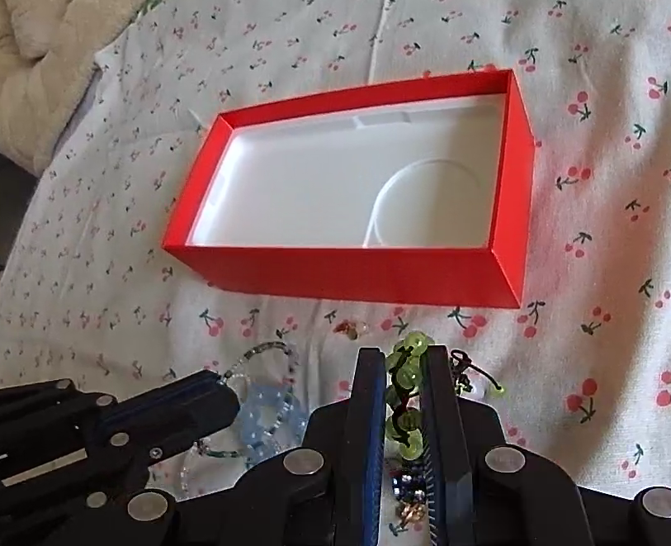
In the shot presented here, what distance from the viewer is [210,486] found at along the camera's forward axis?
0.844ft

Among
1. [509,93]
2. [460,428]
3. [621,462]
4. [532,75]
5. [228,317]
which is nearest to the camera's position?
[460,428]

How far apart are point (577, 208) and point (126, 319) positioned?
0.296m

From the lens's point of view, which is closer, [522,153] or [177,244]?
[522,153]

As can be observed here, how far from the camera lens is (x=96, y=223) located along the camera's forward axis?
1.404 ft

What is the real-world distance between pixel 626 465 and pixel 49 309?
18.42 inches

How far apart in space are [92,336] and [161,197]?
0.120 metres

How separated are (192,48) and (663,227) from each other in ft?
1.437

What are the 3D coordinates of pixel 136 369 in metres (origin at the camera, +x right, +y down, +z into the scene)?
(-0.132, 0.064, 0.313)

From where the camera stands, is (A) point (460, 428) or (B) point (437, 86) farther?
(B) point (437, 86)

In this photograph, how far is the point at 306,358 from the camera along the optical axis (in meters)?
0.257

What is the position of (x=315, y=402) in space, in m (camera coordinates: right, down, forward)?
(-0.011, 0.064, 0.246)

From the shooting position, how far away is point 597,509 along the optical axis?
6.4cm

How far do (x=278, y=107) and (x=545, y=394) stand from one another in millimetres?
201

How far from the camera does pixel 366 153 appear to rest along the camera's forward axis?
0.816 feet

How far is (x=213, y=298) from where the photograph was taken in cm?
30.8

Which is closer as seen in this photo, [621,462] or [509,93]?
[621,462]

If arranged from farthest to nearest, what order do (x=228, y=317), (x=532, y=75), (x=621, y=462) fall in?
(x=228, y=317)
(x=532, y=75)
(x=621, y=462)

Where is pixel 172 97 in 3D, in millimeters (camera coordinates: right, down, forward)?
(-146, -149, 411)

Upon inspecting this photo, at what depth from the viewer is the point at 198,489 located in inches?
10.25

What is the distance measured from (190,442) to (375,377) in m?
0.103

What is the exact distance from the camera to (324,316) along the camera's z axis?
262 millimetres

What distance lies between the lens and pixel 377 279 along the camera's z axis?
0.729 ft
